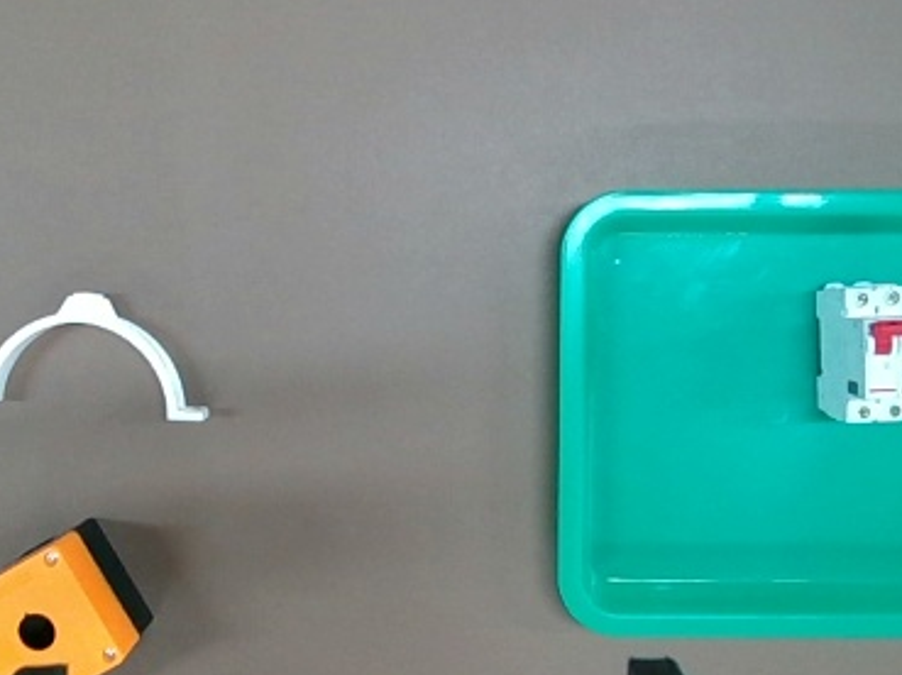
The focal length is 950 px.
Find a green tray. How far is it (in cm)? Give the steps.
Position in the image: (847, 204)
Opposite edges: (848, 191), (848, 637)
Span in pixels = 637 − 191 = 446 px
True span ≈ 26.4 cm
Depth = focal length × true span ÷ span in pixels = 950 × 26.4 ÷ 446 = 56.2 cm
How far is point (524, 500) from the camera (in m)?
0.588
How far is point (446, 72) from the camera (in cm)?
56.8
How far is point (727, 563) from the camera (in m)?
0.587
